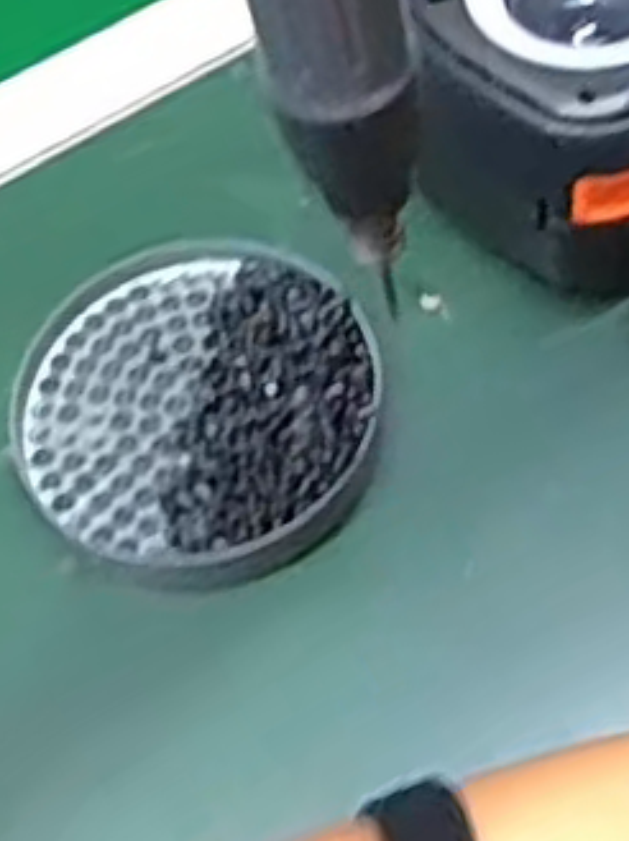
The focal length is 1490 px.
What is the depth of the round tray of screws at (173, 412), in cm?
47.8
